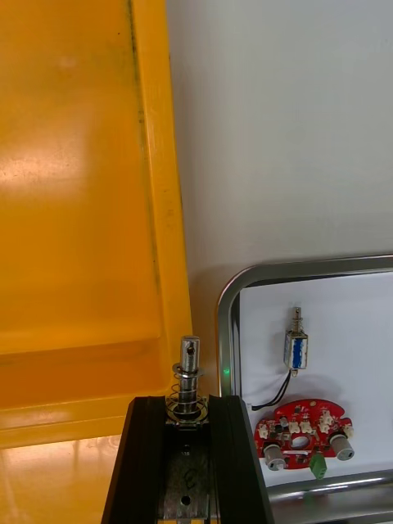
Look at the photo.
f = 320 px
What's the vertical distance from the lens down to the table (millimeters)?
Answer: 253 mm
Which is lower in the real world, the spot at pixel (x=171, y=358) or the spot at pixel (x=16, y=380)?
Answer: The spot at pixel (x=16, y=380)
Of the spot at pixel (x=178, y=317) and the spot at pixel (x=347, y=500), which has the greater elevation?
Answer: The spot at pixel (x=178, y=317)
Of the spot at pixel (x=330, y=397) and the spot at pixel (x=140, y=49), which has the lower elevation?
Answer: The spot at pixel (x=330, y=397)
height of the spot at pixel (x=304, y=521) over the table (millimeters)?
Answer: 25 mm
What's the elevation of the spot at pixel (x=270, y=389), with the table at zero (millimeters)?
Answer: 0 mm
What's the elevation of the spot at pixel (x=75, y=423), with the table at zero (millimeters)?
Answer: 64 mm
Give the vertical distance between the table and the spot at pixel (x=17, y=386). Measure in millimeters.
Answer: 41 mm
